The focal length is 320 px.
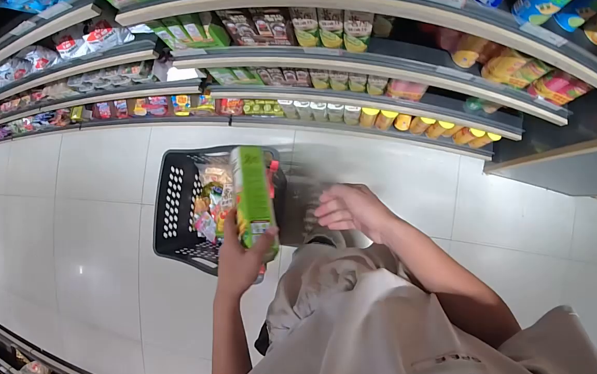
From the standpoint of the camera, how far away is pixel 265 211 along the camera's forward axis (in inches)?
20.35

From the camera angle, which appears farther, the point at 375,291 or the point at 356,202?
the point at 356,202

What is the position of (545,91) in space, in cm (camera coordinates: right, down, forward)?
(65.7, -30.6, 66.0)

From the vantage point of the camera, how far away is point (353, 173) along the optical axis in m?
1.46

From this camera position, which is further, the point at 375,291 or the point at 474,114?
the point at 474,114

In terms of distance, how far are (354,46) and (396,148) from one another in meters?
0.79

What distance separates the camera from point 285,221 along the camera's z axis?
1454 mm

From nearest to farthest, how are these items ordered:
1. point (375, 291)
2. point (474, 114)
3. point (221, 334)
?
point (375, 291) → point (221, 334) → point (474, 114)

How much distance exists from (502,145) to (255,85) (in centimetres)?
103.4

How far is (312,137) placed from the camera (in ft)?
4.87

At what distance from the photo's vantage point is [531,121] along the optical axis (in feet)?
3.00

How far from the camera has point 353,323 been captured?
296 mm

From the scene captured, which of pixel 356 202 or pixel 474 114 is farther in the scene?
pixel 474 114

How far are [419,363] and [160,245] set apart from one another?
40.39 inches

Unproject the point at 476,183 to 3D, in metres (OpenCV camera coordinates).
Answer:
(0.847, -0.049, 1.370)

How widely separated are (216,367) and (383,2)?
67.2 cm

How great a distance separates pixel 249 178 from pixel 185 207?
76.7 cm

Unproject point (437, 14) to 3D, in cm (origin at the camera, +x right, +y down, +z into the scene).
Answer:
(24.5, -33.8, 49.7)

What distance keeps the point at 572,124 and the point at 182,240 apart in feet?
4.72

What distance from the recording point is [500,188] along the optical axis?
135.2 cm

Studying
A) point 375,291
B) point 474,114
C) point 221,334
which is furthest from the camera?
point 474,114

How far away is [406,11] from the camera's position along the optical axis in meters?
0.51

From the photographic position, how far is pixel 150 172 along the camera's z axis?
5.284ft
